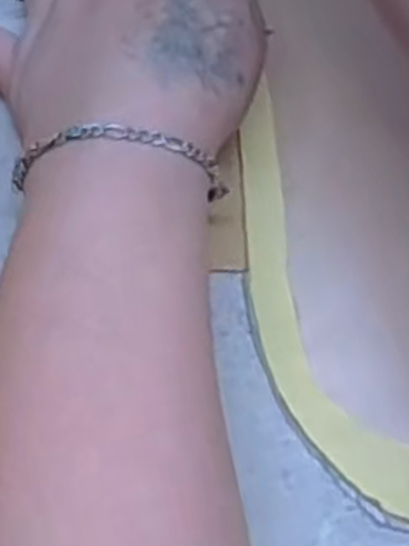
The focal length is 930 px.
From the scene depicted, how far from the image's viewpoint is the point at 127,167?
23.7cm

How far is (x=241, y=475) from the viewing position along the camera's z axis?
0.881 feet

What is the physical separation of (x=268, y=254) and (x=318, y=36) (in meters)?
0.081

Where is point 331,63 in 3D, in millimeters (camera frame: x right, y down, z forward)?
(42, -70, 311)

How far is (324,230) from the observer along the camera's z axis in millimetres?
298

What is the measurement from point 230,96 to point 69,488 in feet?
0.376

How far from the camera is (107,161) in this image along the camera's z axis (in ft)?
0.778

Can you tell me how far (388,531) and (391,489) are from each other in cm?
1.1

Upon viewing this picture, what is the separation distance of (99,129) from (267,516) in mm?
113

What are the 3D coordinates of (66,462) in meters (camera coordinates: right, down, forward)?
(-0.031, 0.041, 0.210)

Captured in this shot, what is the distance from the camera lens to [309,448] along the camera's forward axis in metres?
0.272

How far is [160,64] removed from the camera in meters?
0.248

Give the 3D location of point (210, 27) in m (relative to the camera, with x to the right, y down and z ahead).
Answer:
(0.002, -0.069, 0.260)

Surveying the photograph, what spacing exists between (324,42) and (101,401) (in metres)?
0.157

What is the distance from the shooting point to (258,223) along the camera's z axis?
292 millimetres

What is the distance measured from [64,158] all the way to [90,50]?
0.132ft

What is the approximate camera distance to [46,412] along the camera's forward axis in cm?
21.6

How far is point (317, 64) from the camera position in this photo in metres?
0.312
